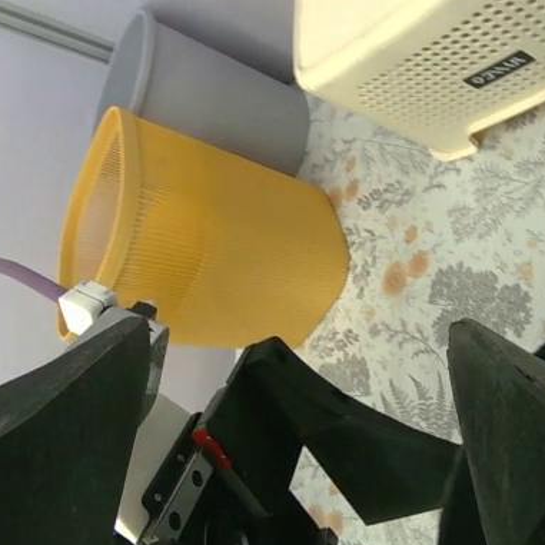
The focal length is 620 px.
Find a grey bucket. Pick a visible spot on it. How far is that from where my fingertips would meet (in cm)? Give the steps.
Where the fingertips would meet: at (298, 323), depth ≈ 14.9 cm
Grey bucket: at (183, 86), depth ≈ 81.7 cm
Forward = object depth - fingertip depth = 81.7 - 14.9 = 66.8 cm
Right of the fingertips ≈ -15.5 cm
Down from the fingertips ≈ -23.1 cm
Total distance = √(forward² + right² + down²) = √(66.8² + (-15.5)² + (-23.1)²) = 72.4 cm
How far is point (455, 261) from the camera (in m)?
0.63
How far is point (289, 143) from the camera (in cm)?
92.2
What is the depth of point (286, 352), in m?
0.28
